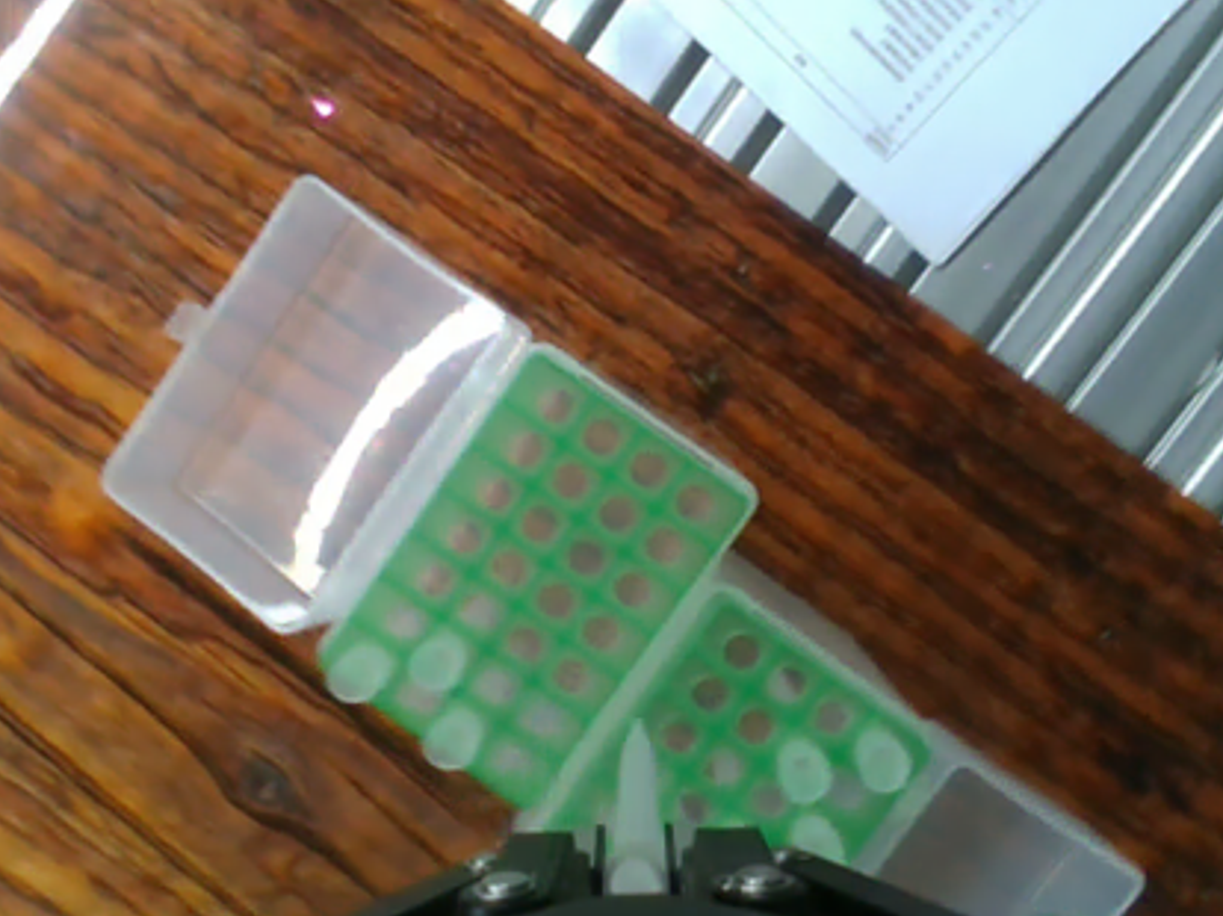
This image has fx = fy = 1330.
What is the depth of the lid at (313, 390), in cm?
48.7
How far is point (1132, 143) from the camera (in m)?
0.53
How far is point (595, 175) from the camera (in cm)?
53.3
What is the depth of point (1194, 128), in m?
0.53
